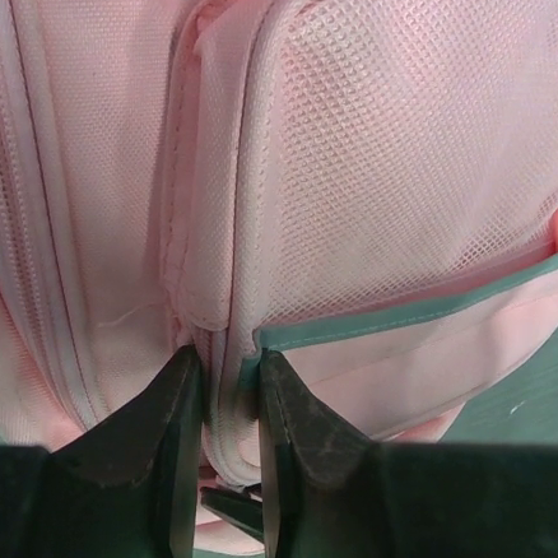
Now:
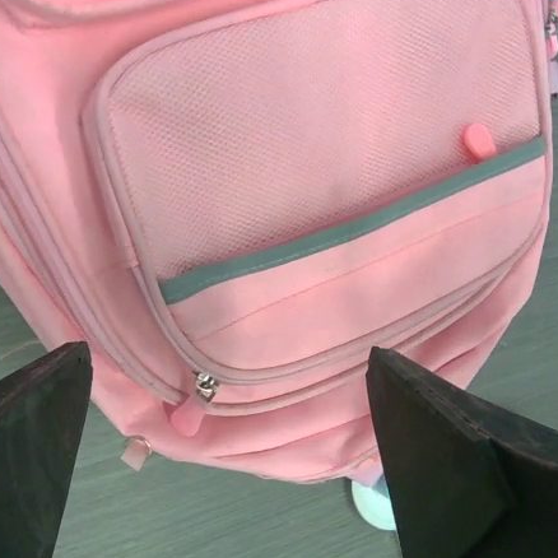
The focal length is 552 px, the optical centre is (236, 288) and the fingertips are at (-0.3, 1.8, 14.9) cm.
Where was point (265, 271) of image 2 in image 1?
[347, 341]
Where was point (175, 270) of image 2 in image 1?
[267, 320]
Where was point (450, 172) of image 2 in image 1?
[535, 256]
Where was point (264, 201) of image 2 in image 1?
[379, 251]
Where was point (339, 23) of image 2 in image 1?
[546, 23]
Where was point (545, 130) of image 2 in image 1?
out of view
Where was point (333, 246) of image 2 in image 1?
[417, 323]
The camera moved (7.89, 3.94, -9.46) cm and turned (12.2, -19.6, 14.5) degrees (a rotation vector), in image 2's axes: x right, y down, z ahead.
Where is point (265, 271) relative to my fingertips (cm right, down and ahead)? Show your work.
Match in image 1: (347, 341)
Lens distortion: small
With the camera's turn undone = (347, 341) rotated by (-12.2, 19.6, -14.5) degrees = (605, 418)
Shift in x = 605 - 265 = 340 px
Pixels from centre = 605 - 236 = 369 px
Depth = (focal length * move right - pixels from centre * move ahead) / shift = (552 * 7.89 - 369 * (-9.46)) / 340 = (4355.28 - (-3490.74)) / 340 = 7846.02 / 340 = 23.1 cm
Right of the camera = (x - centre x) * depth / focal length = (265 - 236) * 23.1 / 552 = 1.2 cm
Down from the camera = (y - centre y) * depth / focal length = (271 - 288) * 23.1 / 552 = -0.7 cm
From the fingertips = (right, down, depth) - fingertips = (1.2, -0.7, 23.1) - (-0.3, 1.8, 14.9) = (1.5, -2.5, 8.2) cm
Is that point where the fingertips would close? no
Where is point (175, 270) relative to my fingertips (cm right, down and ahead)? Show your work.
Match in image 1: (267, 320)
Lens distortion: small
With the camera's turn undone = (267, 320) rotated by (-12.2, 19.6, -14.5) degrees = (496, 413)
Shift in x = 496 - 175 = 321 px
Pixels from centre = 496 - 236 = 260 px
Depth = (focal length * move right - pixels from centre * move ahead) / shift = (552 * 7.89 - 260 * (-9.46)) / 321 = (4355.28 - (-2459.6)) / 321 = 6814.88 / 321 = 21.2 cm
Right of the camera = (x - centre x) * depth / focal length = (175 - 236) * 21.2 / 552 = -2.3 cm
Down from the camera = (y - centre y) * depth / focal length = (270 - 288) * 21.2 / 552 = -0.7 cm
From the fingertips = (right, down, depth) - fingertips = (-2.3, -0.7, 21.2) - (-0.3, 1.8, 14.9) = (-2.0, -2.5, 6.3) cm
Is that point where the fingertips would close? no
